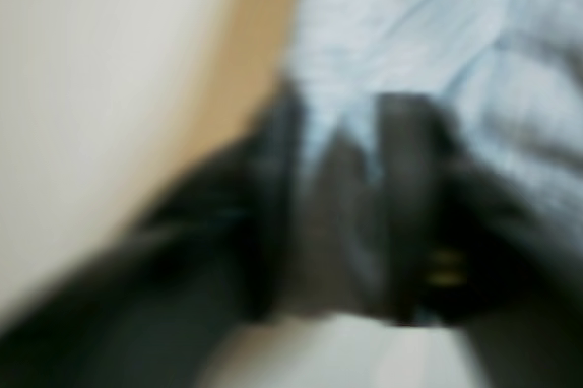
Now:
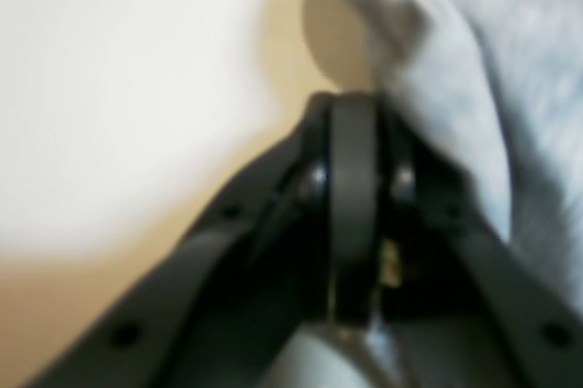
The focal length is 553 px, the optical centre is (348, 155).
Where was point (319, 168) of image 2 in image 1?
on the gripper
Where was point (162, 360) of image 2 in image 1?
on the gripper
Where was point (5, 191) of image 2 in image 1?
out of view
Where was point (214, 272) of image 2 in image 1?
on the gripper
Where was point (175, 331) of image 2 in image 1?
on the gripper
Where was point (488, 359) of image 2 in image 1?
on the gripper
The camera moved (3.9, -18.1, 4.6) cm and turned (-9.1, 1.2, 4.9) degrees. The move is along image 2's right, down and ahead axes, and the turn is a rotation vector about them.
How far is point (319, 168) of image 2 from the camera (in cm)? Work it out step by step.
In image 1: it moves with the camera, so can't triangulate
Estimated depth ≈ 10.0 cm
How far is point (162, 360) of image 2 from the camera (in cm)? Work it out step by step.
In image 1: it moves with the camera, so can't triangulate
Estimated depth ≈ 6.0 cm
